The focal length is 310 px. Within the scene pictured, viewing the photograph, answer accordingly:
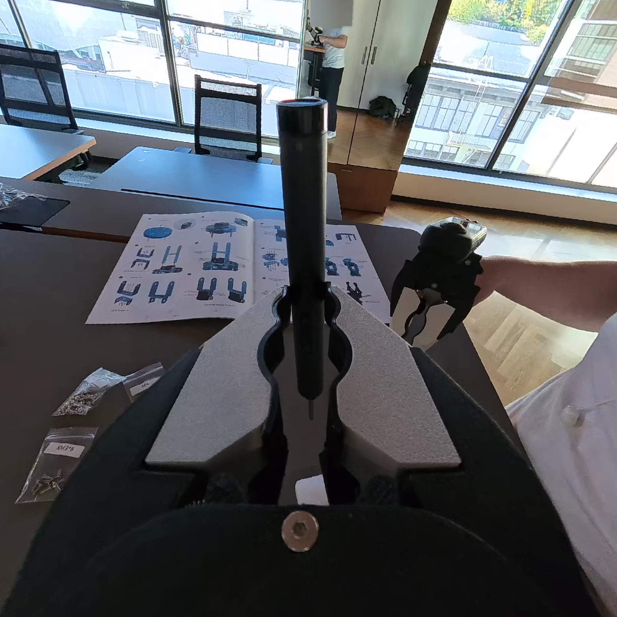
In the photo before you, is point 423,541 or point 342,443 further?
point 342,443

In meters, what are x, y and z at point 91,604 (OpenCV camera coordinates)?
(-0.030, 0.041, 0.042)

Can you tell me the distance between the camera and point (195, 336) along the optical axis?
0.386 m

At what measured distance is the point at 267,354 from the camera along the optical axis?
0.098m

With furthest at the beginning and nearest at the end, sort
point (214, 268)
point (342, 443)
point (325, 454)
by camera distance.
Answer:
point (214, 268) > point (325, 454) > point (342, 443)

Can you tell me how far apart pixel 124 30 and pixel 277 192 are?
98.63 inches

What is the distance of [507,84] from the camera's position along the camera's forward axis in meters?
2.990

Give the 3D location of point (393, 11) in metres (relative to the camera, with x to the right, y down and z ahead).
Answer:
(0.574, -2.010, 2.150)

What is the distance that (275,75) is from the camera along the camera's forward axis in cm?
295.1

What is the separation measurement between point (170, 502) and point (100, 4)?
13.104 ft

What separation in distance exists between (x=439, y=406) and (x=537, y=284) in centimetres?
45.3

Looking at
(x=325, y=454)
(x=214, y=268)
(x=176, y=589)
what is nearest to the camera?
(x=176, y=589)

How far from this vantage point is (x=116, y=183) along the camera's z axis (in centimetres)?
152.2

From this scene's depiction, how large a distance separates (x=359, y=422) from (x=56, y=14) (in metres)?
4.188

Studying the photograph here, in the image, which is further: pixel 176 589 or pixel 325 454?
pixel 325 454

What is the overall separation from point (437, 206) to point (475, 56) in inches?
51.53

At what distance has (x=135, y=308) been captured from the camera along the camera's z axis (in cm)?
40.8

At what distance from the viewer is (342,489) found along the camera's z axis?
26.7 centimetres

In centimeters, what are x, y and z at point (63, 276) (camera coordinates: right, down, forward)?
(-34.5, -4.4, 43.7)

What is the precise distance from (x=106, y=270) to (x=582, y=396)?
0.603 meters

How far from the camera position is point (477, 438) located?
67 millimetres

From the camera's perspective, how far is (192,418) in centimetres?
7.3
